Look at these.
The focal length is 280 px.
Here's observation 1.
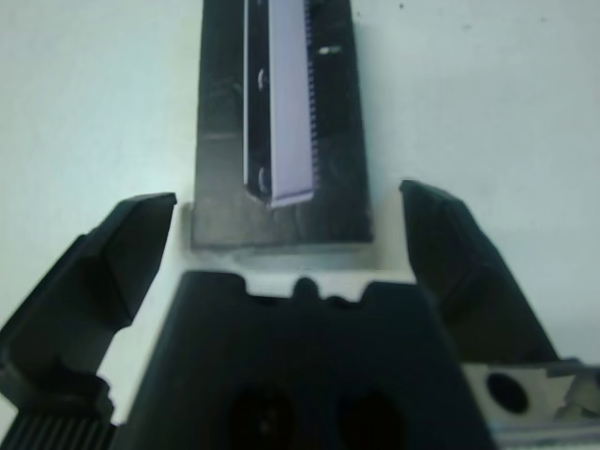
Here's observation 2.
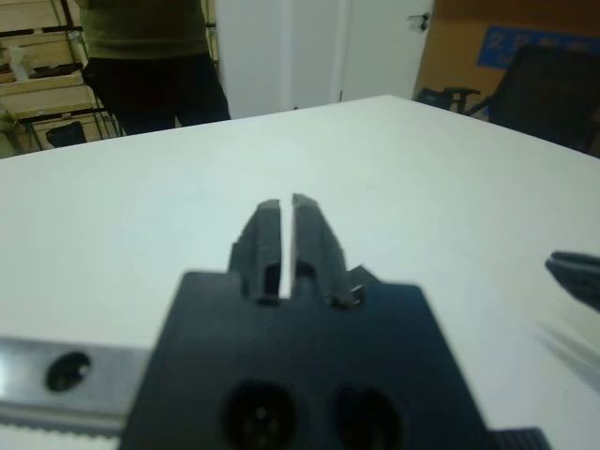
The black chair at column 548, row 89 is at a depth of 122.6 cm.
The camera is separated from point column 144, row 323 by 22.8 cm.
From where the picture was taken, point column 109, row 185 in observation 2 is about 40.3 cm away.
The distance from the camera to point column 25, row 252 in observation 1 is 14.3 cm.
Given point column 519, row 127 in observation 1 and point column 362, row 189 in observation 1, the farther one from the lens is point column 519, row 127 in observation 1.
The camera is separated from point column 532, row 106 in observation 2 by 128.8 cm.
